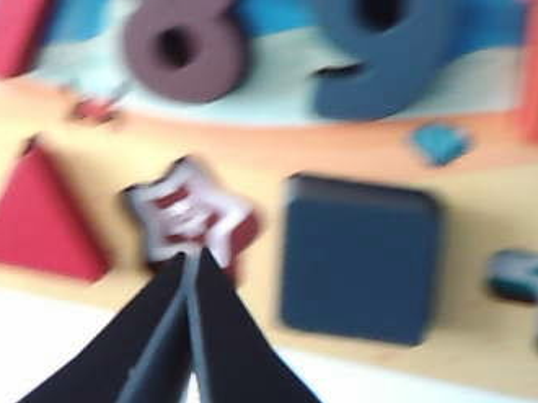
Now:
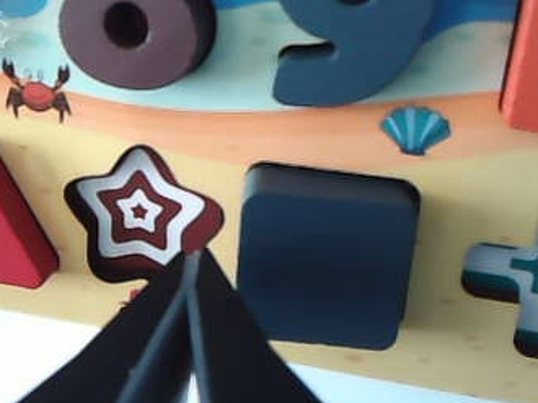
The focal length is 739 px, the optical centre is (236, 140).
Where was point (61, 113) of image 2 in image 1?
[116, 126]
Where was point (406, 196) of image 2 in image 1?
[427, 206]
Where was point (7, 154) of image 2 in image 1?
[68, 162]
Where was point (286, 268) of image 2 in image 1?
[318, 270]
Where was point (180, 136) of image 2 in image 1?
[224, 148]
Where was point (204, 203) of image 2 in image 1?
[245, 209]
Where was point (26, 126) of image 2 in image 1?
[85, 137]
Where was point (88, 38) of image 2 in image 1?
[141, 59]
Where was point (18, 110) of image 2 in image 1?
[78, 123]
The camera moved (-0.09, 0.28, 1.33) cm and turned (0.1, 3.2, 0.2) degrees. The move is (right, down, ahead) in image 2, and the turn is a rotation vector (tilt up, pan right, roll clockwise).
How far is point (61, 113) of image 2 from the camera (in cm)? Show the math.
In image 1: (116, 126)
Lens distortion: small
With the camera's turn undone = (116, 126) rotated by (-0.1, -3.2, -0.2) degrees = (73, 128)
Shift in y = 128 - 113 = 15 px
Pixels from centre = 128 - 140 = -12 px
Depth = (focal length * move down - pixels from centre * move ahead) / shift = (739 * 0.28 - (-12) * 1.33) / 15 = (206.92 - (-15.96)) / 15 = 222.88 / 15 = 14.9 cm
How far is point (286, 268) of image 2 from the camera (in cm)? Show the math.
In image 1: (318, 270)
Lens distortion: small
With the camera's turn undone = (318, 270) rotated by (-0.1, -3.2, -0.2) degrees = (277, 271)
Shift in x = 277 - 286 = -9 px, too small to triangulate
Estimated depth: about 13.6 cm
